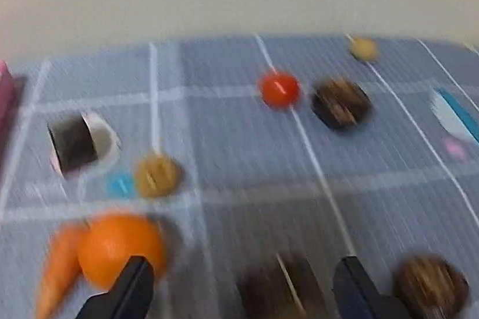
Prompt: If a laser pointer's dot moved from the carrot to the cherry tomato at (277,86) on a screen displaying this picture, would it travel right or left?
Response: right

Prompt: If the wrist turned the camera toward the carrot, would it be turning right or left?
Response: left

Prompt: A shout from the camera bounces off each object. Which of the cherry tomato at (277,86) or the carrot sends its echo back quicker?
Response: the carrot

